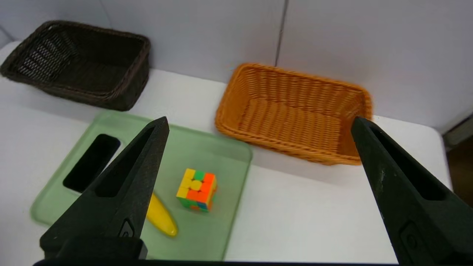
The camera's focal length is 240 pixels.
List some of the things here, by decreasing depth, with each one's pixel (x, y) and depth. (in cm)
- dark brown wicker basket: [106, 68], 65.6 cm
- orange wicker basket: [310, 118], 57.0 cm
- green tray: [200, 236], 43.4 cm
- colorful puzzle cube: [197, 189], 42.6 cm
- yellow banana: [157, 213], 42.4 cm

